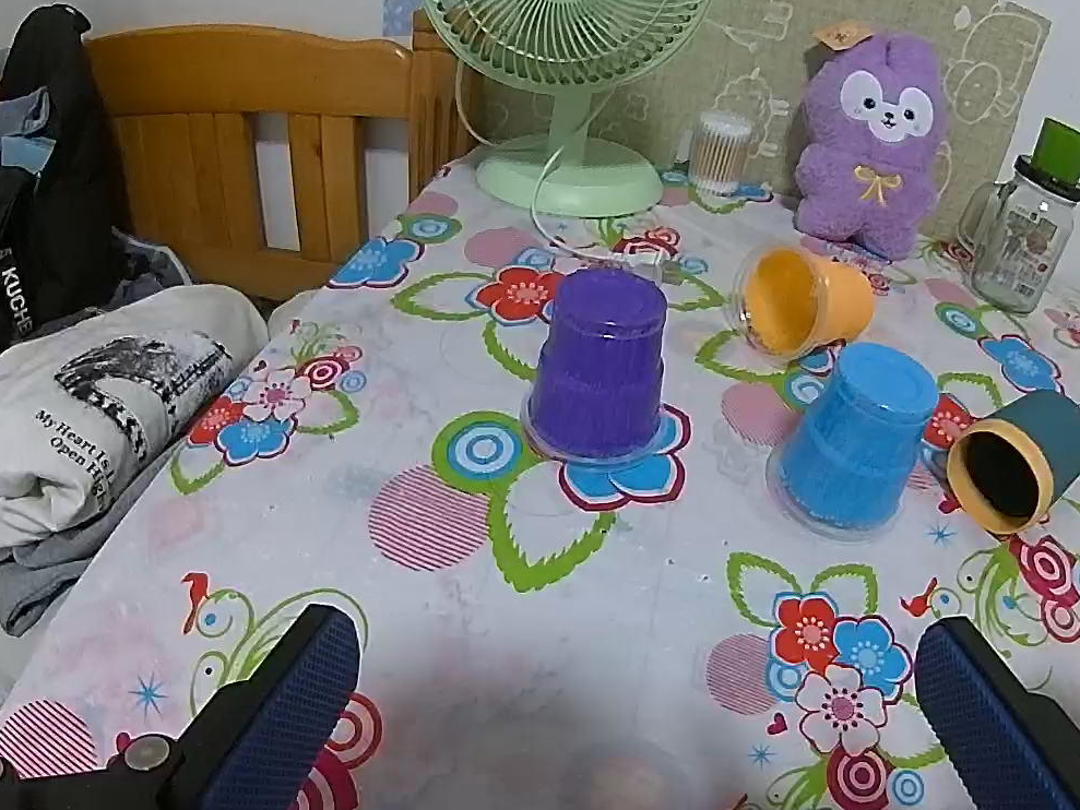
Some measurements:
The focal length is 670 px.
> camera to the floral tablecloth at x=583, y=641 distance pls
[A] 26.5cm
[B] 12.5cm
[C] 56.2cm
A
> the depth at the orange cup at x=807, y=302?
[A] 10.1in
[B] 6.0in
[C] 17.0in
C
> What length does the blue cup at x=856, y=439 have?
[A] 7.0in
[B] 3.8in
B
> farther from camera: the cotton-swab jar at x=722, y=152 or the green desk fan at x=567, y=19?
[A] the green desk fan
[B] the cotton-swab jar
B
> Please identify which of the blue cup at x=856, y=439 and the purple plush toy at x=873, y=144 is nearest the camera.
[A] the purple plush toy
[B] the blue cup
B
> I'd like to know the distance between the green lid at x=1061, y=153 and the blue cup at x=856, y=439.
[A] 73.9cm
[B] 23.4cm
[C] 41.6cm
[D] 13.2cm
C
